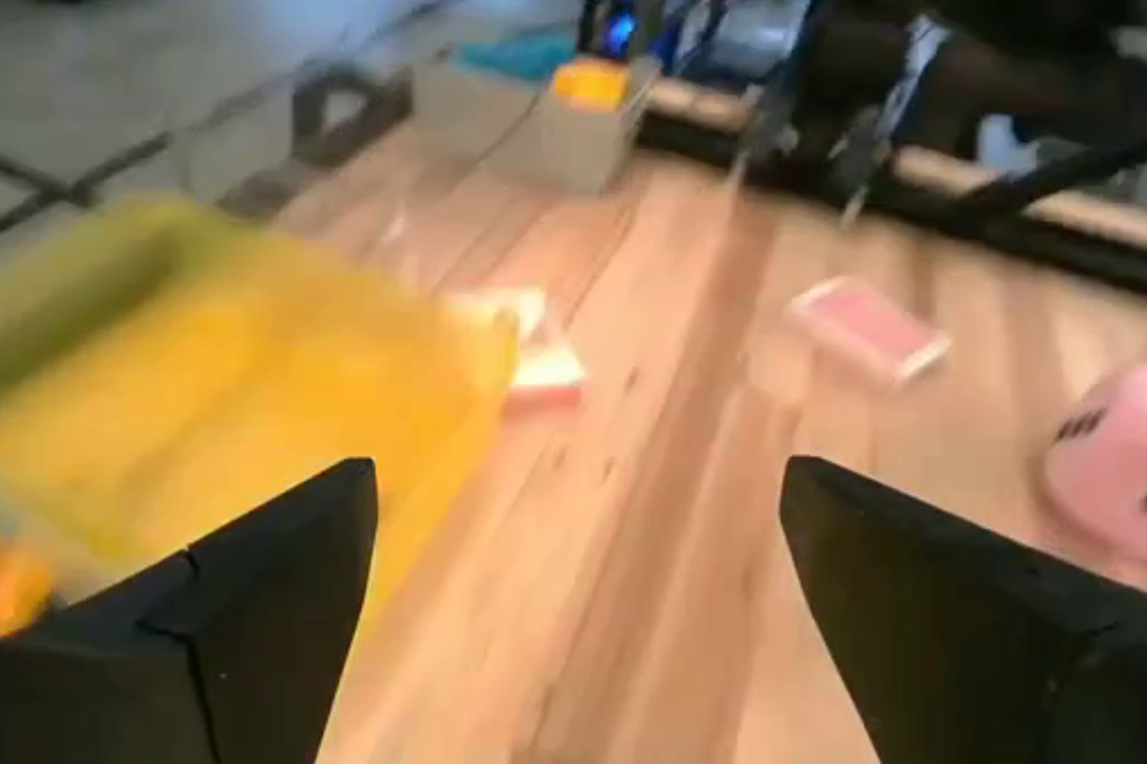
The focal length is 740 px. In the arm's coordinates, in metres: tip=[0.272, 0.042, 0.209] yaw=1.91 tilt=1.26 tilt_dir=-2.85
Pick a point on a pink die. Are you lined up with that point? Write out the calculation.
Pink die: pixel (1145, 455)
Where the gripper would land, going straight down: below the image
Gap right in the image ~ 0.326 m
Gap up in the image ~ 0.188 m
Image right, in the arm's axes = (cos(yaw), sin(yaw)) = (cos(1.91), sin(1.91)) = (-0.333, 0.943)
Image up, in the arm's axes = (-sin(yaw), cos(yaw)) = (-0.943, -0.333)
Move = gap right * image right + gap up * image up = 0.326 * (-0.333, 0.943) + 0.188 * (-0.943, -0.333) = (-0.286, 0.245) m
New position = tip + move = (0.272, 0.042) + (-0.286, 0.245) = (-0.014, 0.287) m
Distance to move = sqrt((-0.286)**2 + 0.245**2) = 0.377 m
Lined up (within 0.02 m)? 0.377 >= 0.02, so no
